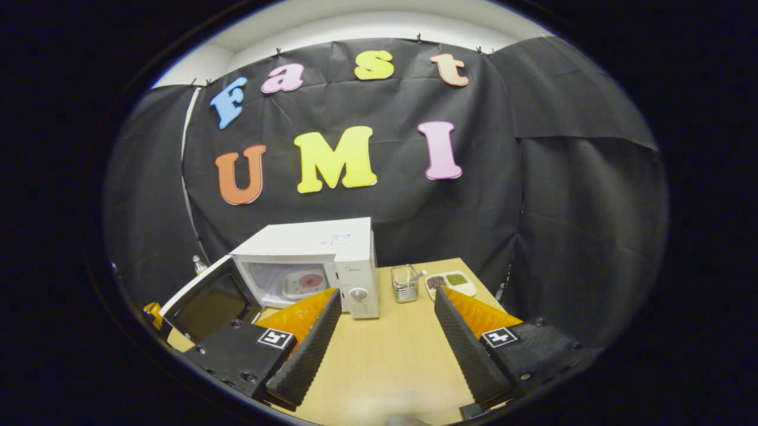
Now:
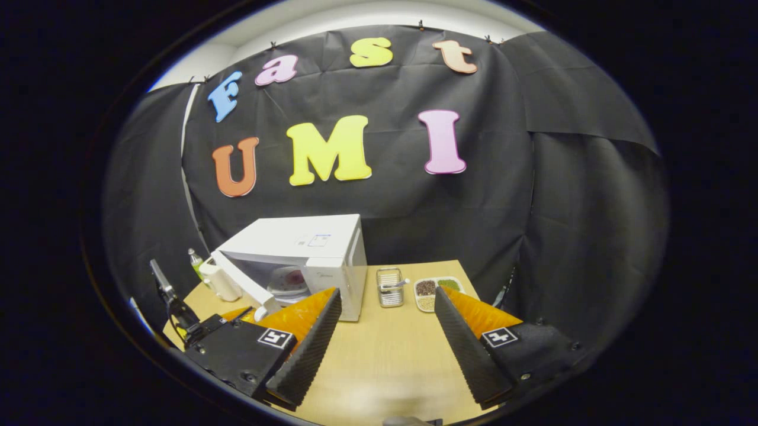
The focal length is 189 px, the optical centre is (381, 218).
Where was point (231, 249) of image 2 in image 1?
[246, 252]
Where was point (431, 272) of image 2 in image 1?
[438, 268]
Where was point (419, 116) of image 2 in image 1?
[419, 127]
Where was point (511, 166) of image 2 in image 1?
[501, 170]
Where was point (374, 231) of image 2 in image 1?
[381, 234]
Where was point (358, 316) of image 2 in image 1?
[378, 312]
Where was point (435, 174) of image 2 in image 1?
[435, 179]
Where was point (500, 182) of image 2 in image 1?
[493, 185]
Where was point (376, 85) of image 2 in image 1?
[379, 97]
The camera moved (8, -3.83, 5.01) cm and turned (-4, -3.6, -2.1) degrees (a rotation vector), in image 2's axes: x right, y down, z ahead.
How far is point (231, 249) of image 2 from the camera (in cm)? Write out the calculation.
Match in image 1: (246, 252)
Lens distortion: too large to triangulate
Depth ~ 43.2 cm
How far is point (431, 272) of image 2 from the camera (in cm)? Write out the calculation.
Match in image 1: (438, 268)
Lens distortion: too large to triangulate
Depth ~ 68.0 cm
